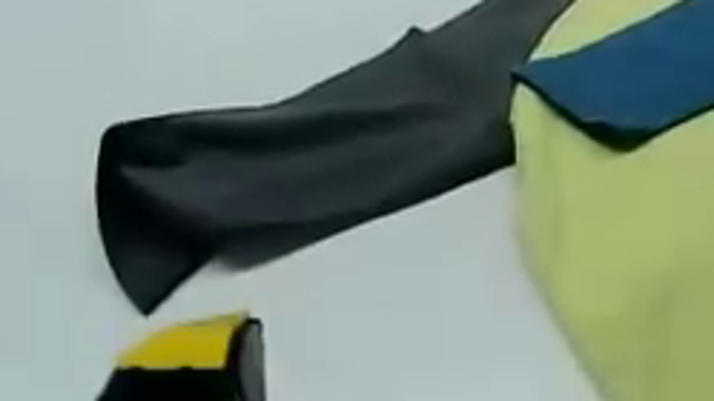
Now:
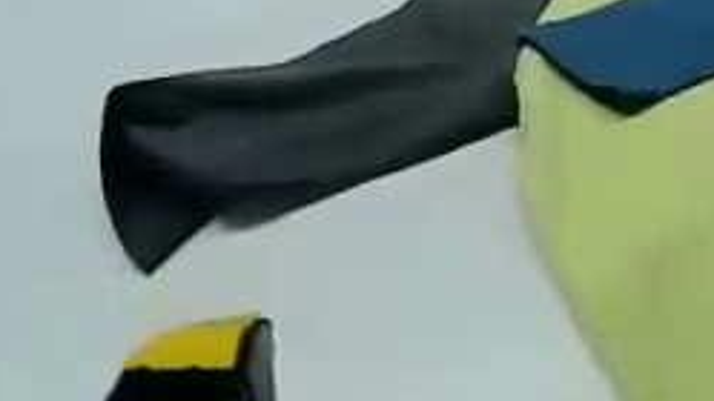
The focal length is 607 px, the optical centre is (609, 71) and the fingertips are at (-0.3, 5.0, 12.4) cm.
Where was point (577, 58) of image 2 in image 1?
[571, 95]
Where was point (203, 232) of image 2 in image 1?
[201, 272]
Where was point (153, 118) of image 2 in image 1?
[148, 159]
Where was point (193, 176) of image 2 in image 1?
[189, 216]
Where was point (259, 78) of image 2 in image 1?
[253, 119]
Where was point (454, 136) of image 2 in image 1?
[450, 175]
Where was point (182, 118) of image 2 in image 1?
[177, 159]
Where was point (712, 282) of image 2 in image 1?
out of view
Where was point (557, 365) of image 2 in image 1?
[560, 400]
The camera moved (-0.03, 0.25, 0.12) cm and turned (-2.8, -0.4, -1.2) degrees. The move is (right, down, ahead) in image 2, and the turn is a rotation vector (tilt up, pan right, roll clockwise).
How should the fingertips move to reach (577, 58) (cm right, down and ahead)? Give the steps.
Same point in image 1: (571, 95)
Lens distortion: small
Corrected for the turn = (571, 95) rotated by (2.8, 0.4, 1.2) degrees = (575, 65)
Disparity in y = 65 - 58 = 7 px, too small to triangulate
Depth by eye ≈ 32.7 cm
Right of the camera = (x - centre x) × depth / focal length = (577 - 609) × 32.7 / 607 = -1.7 cm
Down from the camera = (y - centre y) × depth / focal length = (58 - 71) × 32.7 / 607 = -0.7 cm
Offset = (right, down, depth) - fingertips = (-1.7, -0.7, 32.7) - (-0.3, 5.0, 12.4) = (-1.4, -5.7, 20.3) cm
Would closing now pinch that exact spot? no
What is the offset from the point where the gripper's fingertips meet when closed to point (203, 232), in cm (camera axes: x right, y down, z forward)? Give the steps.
Same point in image 1: (201, 272)
Lens distortion: too large to triangulate
Depth by eye ≈ 22.3 cm
Right of the camera ≈ -18.5 cm
Down from the camera ≈ 7.3 cm
Offset = (right, down, depth) - fingertips = (-18.5, 7.3, 22.3) - (-0.3, 5.0, 12.4) = (-18.2, 2.3, 9.9) cm
Would closing now pinch that exact spot? no
